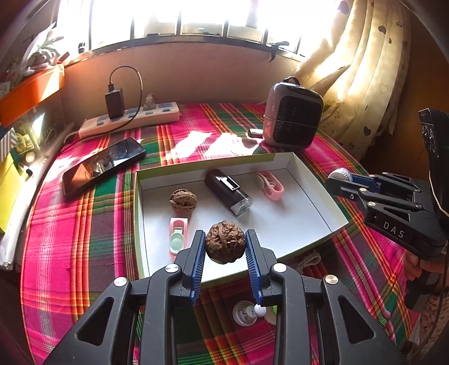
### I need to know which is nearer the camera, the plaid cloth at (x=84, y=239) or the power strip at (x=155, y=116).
It's the plaid cloth.

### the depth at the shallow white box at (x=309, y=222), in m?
Approximately 0.215 m.

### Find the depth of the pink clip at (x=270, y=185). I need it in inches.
9.1 in, roughly.

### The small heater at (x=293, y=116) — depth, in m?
0.280 m from the camera.

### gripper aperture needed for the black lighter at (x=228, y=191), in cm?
About 3.0 cm.

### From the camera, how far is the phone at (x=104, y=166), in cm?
Estimated at 22.8 cm.

